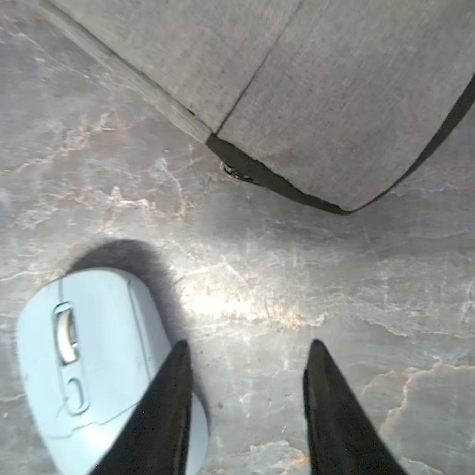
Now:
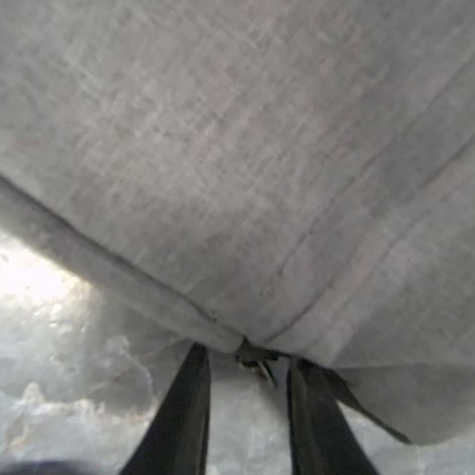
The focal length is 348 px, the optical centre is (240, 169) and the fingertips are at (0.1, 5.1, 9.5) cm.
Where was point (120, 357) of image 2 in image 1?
[162, 171]
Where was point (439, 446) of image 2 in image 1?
[397, 262]
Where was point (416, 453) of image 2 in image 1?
[377, 264]
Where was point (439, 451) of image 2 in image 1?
[397, 266]
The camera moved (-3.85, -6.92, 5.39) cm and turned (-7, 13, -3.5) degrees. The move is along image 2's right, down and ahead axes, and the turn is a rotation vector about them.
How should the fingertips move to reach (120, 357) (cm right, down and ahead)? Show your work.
In image 1: (162, 171)
Lens distortion: small
Without the rotation = (162, 171) rotated by (7, -13, 3.5) degrees = (73, 119)
Disparity in y = 119 - 357 = -238 px
Pixels from centre = 119 - 169 = -50 px
Depth = (focal length · move down - pixels from centre · move ahead) / disparity = (348 · (-6.92) - (-50) · 5.39) / (-238) = (-2408.16 - (-269.5)) / (-238) = -2138.66 / (-238) = 9.0 cm
Right of the camera ≈ -3.1 cm
Down from the camera ≈ 4.5 cm
Offset = (right, down, depth) - fingertips = (-3.1, 4.5, 9.0) - (0.1, 5.1, 9.5) = (-3.2, -0.6, -0.5) cm
Would the fingertips close on that exact spot? maybe
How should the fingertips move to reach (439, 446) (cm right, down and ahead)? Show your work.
In image 1: (397, 262)
Lens distortion: small
Without the rotation = (397, 262) rotated by (7, -13, 3.5) degrees = (303, 219)
Disparity in y = 219 - 446 = -227 px
Pixels from centre = 219 - 169 = 50 px
Depth = (focal length · move down - pixels from centre · move ahead) / disparity = (348 · (-6.92) - 50 · 5.39) / (-227) = (-2408.16 - 269.5) / (-227) = -2677.66 / (-227) = 11.8 cm
Right of the camera ≈ 6.8 cm
Down from the camera ≈ 8.8 cm
Offset = (right, down, depth) - fingertips = (6.8, 8.8, 11.8) - (0.1, 5.1, 9.5) = (6.7, 3.7, 2.3) cm
Would the fingertips close on that exact spot? no
